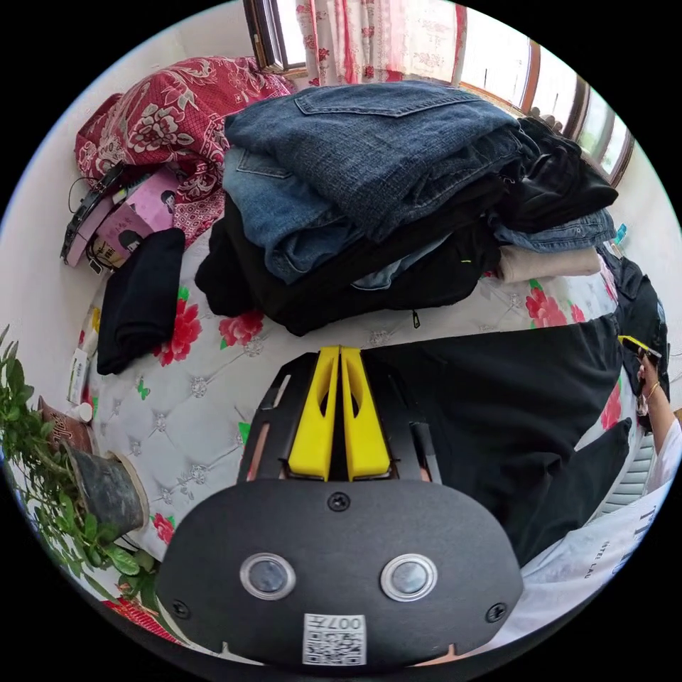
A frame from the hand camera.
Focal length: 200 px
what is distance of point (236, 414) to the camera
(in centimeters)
Maybe 28.8cm.
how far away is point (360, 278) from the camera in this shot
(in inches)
About 8.8in.
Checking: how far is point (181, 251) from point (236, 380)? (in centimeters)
approx 41.3cm
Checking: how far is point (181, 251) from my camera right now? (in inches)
Roughly 15.6in from the viewpoint.
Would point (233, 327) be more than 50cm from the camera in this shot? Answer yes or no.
no
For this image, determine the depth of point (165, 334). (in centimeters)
Estimated at 31.6cm.
